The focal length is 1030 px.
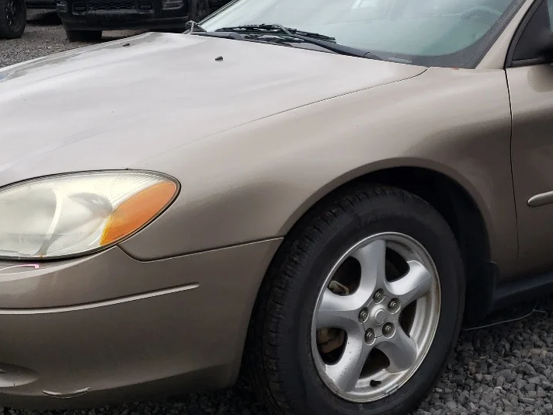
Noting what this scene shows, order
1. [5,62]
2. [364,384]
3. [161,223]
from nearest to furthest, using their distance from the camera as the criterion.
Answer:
[161,223] < [364,384] < [5,62]

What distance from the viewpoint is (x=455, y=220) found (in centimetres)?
306

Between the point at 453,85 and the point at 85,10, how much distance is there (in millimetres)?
11437

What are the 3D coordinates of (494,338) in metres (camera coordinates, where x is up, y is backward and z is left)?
(-0.46, -3.57, -0.76)

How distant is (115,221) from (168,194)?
14 cm

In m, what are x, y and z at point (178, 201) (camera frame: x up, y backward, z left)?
(0.01, -2.49, 0.23)

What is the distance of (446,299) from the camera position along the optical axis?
9.79ft

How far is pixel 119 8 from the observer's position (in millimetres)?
13669

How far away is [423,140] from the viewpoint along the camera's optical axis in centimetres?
284

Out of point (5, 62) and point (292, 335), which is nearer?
point (292, 335)

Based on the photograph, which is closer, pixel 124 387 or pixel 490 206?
pixel 124 387

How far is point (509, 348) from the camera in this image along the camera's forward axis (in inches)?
137

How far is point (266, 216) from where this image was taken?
2.57 m

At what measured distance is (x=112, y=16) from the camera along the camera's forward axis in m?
13.7

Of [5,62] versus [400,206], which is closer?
[400,206]

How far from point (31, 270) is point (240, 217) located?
0.50 metres

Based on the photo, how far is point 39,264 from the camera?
2460 millimetres

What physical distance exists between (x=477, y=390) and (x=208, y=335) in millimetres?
1030

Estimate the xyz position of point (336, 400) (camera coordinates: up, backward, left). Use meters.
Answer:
(-0.53, -2.82, -0.17)

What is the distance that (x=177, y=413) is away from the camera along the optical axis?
10.2 ft

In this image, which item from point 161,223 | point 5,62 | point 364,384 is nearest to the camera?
point 161,223

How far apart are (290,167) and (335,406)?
0.68 meters

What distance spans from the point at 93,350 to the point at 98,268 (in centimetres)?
20
